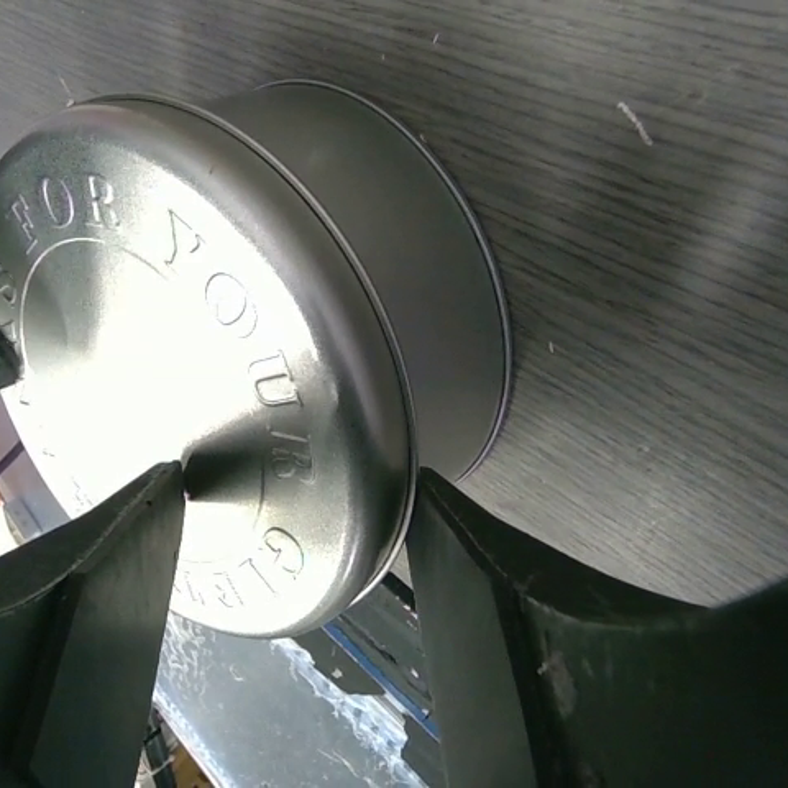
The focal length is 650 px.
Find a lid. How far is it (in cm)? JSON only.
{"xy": [184, 311], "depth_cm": 12.9}
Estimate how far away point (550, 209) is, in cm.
13.6
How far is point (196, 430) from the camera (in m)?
0.14
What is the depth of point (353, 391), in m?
0.11
